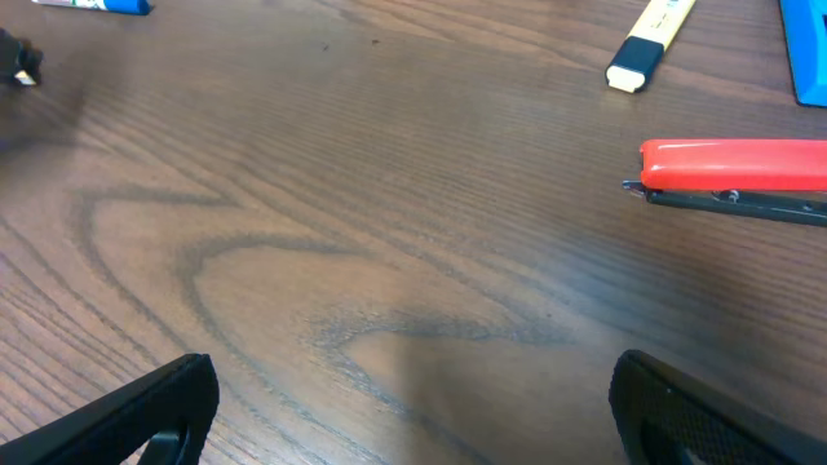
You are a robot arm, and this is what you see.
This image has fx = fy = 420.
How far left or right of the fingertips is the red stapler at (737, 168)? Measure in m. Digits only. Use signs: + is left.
-0.145
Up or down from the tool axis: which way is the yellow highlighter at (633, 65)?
up
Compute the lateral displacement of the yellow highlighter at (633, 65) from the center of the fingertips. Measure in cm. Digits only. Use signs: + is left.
-13.3
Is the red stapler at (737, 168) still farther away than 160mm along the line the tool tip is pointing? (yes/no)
no
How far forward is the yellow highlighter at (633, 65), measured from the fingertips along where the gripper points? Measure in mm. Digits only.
197
